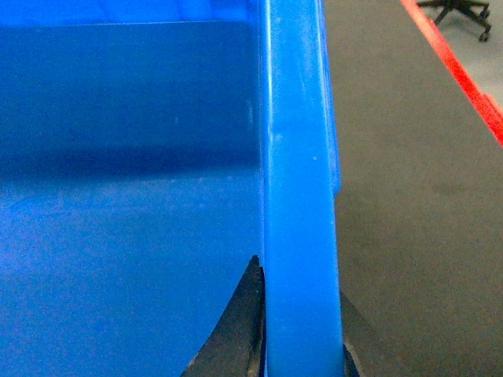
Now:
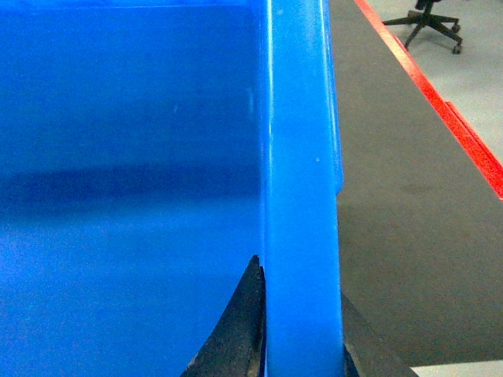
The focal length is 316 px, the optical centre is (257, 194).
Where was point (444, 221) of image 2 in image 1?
[479, 225]
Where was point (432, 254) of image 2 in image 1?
[465, 262]
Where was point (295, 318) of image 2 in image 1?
moved
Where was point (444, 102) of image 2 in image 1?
[482, 94]
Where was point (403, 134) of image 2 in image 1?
[436, 128]
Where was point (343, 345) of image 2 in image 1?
on the gripper
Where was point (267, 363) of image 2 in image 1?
on the gripper
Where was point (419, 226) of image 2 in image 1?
[451, 230]
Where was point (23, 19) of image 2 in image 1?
out of view
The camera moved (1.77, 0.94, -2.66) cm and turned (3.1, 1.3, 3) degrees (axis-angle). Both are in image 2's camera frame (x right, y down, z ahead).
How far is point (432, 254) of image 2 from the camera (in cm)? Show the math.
Match in image 1: (465, 262)
Lens distortion: small
Corrected for the turn = (465, 262) rotated by (-3.1, -1.3, -3) degrees = (461, 268)
Disparity in x = 461 − 432 = 29 px
Pixels from centre = 461 − 257 = 204 px
Depth = (focal length × move right − pixels from centre × move ahead) ÷ disparity = (316 × 1.77 − 204 × (-2.66)) ÷ 29 = (559.32 − (-542.64)) ÷ 29 = 1101.96 ÷ 29 = 38.0 cm
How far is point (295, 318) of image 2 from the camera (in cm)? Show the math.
Match in image 1: it moved, so can't triangulate
Estimated depth ≈ 6.7 cm
